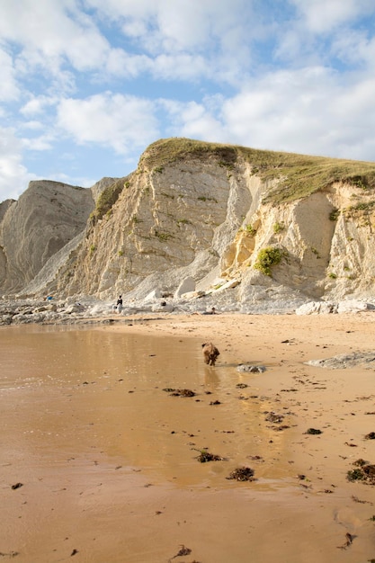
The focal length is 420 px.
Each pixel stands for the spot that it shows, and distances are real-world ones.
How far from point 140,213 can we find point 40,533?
34439 millimetres

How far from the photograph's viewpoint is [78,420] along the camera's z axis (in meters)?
5.57

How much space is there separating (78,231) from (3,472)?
6024 centimetres

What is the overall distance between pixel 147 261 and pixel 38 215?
1312 inches

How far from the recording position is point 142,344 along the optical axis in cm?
1322

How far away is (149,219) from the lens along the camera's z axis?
36094 millimetres

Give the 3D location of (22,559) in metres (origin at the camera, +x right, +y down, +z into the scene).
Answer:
(-1.05, 1.76, 2.65)

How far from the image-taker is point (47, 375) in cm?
867

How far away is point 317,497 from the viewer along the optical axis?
132 inches

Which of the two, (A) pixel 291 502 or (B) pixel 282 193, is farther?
(B) pixel 282 193

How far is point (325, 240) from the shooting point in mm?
27000

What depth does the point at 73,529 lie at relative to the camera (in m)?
2.97

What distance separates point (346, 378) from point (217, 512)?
485 centimetres

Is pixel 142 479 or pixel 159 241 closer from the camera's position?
pixel 142 479

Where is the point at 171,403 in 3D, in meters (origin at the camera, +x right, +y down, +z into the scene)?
(-0.24, 1.83, 6.31)

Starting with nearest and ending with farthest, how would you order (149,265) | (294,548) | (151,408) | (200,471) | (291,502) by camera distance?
(294,548) < (291,502) < (200,471) < (151,408) < (149,265)

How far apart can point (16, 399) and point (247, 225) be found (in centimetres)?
2576

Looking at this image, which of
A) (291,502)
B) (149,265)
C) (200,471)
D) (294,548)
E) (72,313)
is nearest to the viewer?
(294,548)

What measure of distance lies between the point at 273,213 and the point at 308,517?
26.6 metres

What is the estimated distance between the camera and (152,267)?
34219 mm

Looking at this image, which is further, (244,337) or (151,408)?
(244,337)

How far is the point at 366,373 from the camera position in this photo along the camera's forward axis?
295 inches

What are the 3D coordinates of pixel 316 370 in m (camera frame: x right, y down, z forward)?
(2.53, 1.73, 8.18)
